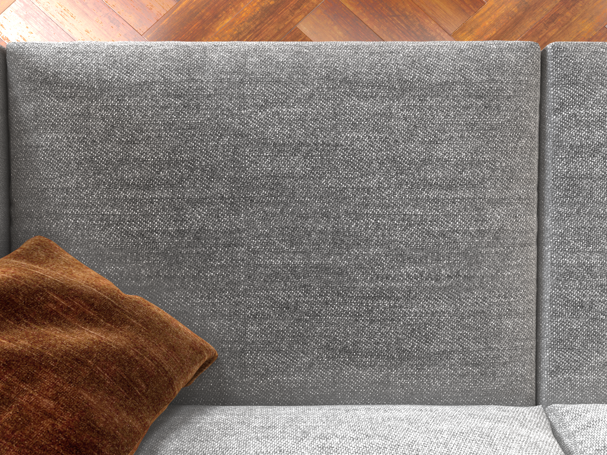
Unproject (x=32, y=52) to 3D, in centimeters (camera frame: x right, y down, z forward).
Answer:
(-60, -41, 116)

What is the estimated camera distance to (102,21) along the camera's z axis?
152 centimetres

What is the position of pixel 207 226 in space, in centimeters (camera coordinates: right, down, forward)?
(-21, -3, 116)

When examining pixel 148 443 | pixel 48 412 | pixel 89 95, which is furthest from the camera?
pixel 89 95

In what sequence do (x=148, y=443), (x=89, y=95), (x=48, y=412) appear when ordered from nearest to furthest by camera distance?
1. (x=48, y=412)
2. (x=148, y=443)
3. (x=89, y=95)

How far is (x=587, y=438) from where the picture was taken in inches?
41.6

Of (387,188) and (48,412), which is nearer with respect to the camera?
(48,412)

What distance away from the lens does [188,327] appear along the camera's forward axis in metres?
1.17

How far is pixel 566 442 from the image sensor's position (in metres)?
1.08

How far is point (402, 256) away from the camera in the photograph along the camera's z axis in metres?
1.16

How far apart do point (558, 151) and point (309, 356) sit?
28.3 inches

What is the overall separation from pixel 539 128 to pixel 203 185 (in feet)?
2.55

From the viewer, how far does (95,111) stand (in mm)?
1146

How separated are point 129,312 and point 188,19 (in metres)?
0.92

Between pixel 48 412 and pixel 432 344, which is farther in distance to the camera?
pixel 432 344

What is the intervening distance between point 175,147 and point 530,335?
899 millimetres

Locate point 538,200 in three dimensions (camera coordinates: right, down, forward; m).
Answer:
(0.54, -0.09, 1.21)

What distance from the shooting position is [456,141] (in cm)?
115

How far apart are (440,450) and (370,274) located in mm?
381

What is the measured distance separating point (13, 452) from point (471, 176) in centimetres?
100

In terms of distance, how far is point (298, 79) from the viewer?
3.81 ft

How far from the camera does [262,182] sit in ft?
3.79

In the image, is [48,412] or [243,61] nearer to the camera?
[48,412]
